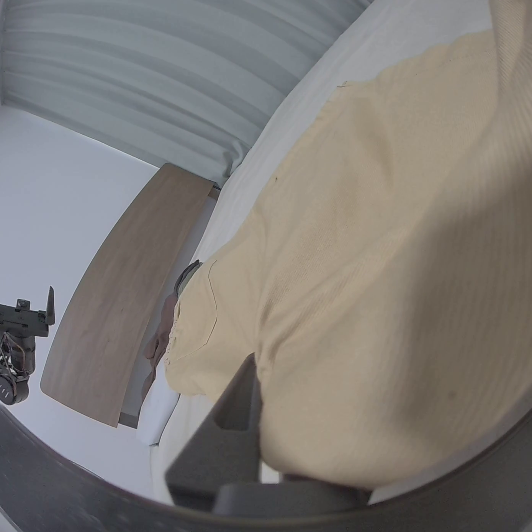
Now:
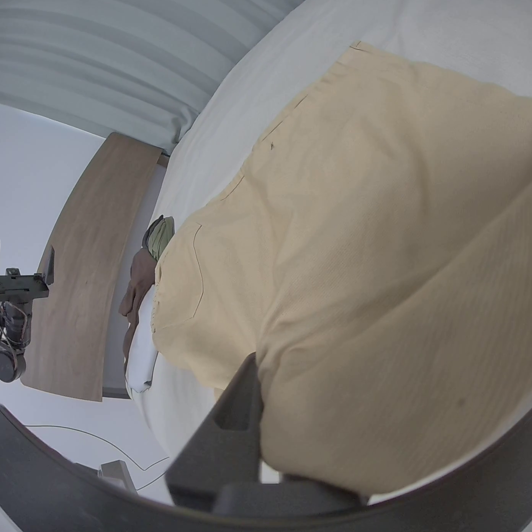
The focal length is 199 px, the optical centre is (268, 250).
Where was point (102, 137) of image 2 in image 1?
[155, 167]
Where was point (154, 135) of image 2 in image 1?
[206, 168]
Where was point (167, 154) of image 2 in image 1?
[218, 187]
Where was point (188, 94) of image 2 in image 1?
[239, 127]
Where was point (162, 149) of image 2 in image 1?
[214, 183]
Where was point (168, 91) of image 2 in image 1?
[219, 124]
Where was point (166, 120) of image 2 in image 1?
[217, 153]
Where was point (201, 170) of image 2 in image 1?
[239, 218]
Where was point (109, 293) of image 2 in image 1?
[143, 324]
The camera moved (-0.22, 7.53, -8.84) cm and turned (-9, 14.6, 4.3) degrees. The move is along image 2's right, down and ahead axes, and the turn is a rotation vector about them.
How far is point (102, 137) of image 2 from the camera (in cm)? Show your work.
Same point in image 1: (155, 167)
Lens distortion: too large to triangulate
Depth by eye ≈ 98.7 cm
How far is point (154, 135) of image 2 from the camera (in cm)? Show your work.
Same point in image 1: (206, 168)
Lens distortion: too large to triangulate
Depth by eye ≈ 107.6 cm
